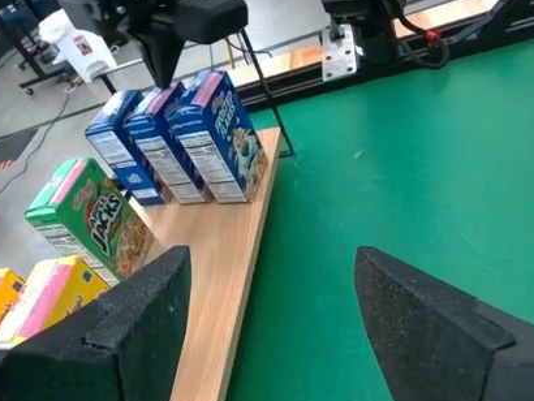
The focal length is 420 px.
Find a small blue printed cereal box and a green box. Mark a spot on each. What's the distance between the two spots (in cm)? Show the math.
Small blue printed cereal box: pixel (146, 123), depth ≈ 41.7 cm
Green box: pixel (82, 216), depth ≈ 38.5 cm
Gap in the image plane ≈ 10.4 cm
Depth gap = 41.7 - 38.5 = 3.2 cm
Total distance = √(gap in the image plane² + depth gap²) = √(10.4² + 3.2²) = 10.9 cm
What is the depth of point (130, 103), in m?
0.466
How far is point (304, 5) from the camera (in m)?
3.177
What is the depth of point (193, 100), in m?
0.396
